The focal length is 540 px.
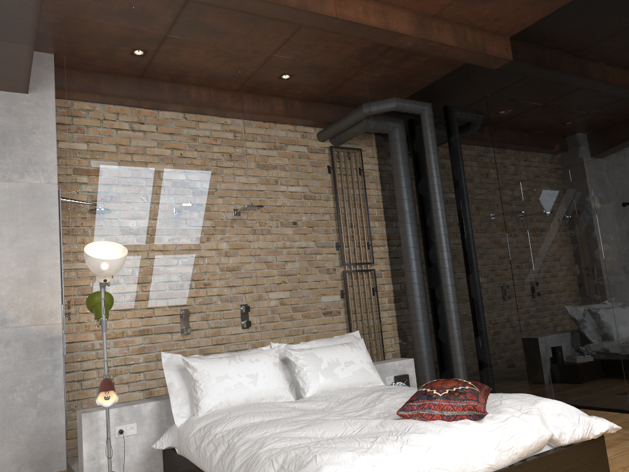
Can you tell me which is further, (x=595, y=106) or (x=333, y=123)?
(x=333, y=123)

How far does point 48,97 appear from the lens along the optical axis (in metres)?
4.53

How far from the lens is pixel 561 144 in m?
4.68

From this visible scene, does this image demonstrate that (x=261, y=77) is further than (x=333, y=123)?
No

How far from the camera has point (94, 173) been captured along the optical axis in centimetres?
400

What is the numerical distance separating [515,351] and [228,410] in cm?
294

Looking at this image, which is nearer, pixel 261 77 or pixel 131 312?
pixel 131 312

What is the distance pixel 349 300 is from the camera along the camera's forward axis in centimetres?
497

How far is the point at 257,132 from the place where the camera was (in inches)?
188

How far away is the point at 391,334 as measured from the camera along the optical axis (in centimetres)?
515

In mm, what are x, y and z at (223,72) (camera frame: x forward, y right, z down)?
(4703, -787, -1413)

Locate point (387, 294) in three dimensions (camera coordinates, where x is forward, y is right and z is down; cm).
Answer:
(521, 70, 56)

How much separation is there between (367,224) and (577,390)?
230 cm

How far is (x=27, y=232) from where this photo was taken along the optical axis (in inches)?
168

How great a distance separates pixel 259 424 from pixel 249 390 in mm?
648

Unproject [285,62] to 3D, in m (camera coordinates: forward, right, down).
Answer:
(5.06, -0.27, -1.61)

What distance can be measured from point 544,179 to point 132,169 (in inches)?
137

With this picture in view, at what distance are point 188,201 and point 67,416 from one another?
2.10 m

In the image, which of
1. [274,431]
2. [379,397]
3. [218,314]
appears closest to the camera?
[274,431]

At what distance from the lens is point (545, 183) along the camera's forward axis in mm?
4810

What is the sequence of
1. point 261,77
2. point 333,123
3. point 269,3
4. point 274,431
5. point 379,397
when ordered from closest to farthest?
point 274,431, point 379,397, point 269,3, point 261,77, point 333,123

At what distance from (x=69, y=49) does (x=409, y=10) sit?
2.70 metres

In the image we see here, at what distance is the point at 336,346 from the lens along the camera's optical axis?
4.24 meters
